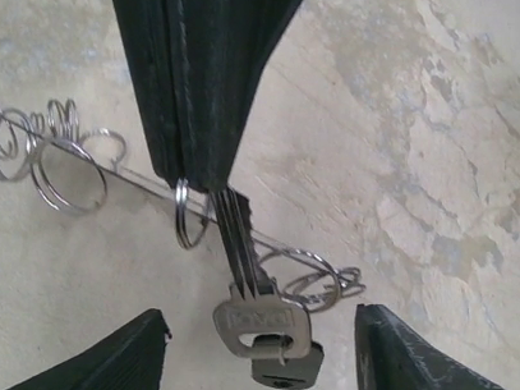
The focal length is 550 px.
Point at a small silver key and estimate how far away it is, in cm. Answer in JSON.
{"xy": [262, 313], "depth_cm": 13.8}
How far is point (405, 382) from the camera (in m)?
0.098
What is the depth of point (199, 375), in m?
0.237
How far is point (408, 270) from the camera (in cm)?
29.7
